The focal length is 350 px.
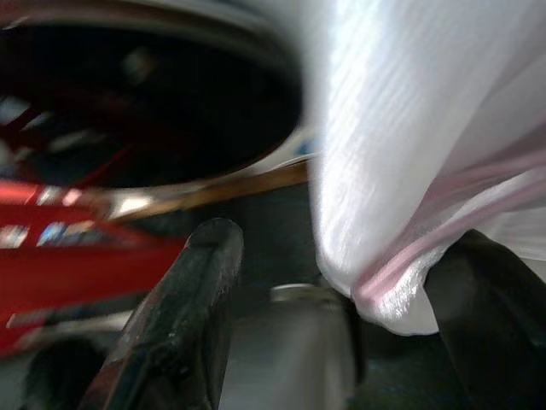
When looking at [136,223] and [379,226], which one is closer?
[379,226]

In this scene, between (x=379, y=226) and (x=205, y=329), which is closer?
(x=205, y=329)

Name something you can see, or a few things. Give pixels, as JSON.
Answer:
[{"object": "glossy white bag", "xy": [426, 127]}]

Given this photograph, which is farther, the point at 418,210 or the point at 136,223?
the point at 136,223

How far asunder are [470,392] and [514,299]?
0.025m

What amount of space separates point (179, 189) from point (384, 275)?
81.2 centimetres

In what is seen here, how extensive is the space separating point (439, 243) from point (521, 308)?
2.0cm

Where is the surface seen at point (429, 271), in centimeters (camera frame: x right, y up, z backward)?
(3.6, -1.8, -8.1)

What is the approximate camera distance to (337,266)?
93mm

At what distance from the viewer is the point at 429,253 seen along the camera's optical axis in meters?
0.080

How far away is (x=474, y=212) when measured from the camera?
0.248 feet

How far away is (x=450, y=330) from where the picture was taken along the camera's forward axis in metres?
0.077

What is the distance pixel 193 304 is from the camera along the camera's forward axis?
0.061m

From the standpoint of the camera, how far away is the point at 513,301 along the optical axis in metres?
0.062

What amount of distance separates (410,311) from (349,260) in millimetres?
20

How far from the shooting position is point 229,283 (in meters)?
0.080

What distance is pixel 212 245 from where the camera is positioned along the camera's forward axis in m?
0.078

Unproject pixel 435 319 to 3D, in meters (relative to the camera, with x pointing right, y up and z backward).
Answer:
(0.039, -0.030, -0.085)
